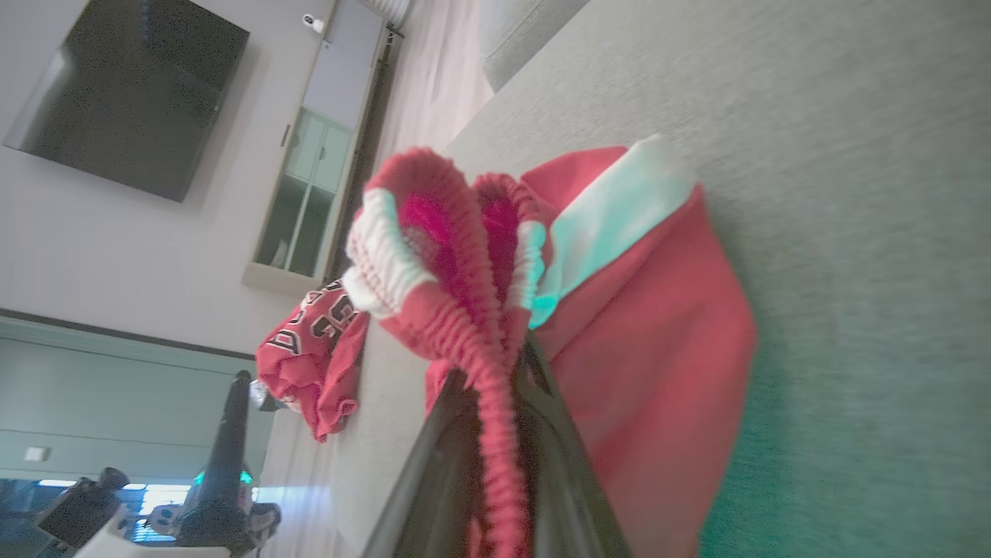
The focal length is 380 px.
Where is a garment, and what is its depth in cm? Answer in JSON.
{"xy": [307, 355], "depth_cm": 46.9}
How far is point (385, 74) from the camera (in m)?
2.91
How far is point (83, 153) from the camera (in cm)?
174.7
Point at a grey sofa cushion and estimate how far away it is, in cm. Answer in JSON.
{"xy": [521, 24], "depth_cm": 45.7}
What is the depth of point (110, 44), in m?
1.87
